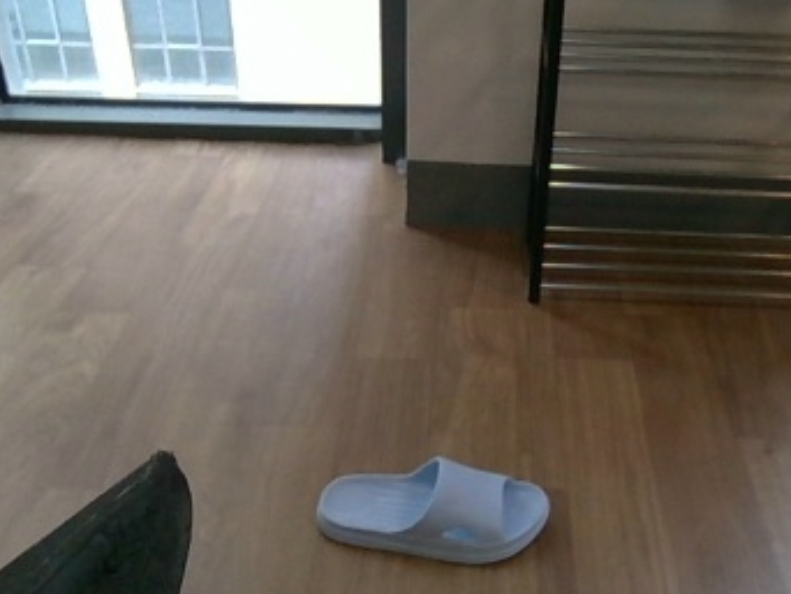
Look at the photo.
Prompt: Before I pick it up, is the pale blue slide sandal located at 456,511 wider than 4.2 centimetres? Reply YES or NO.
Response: YES

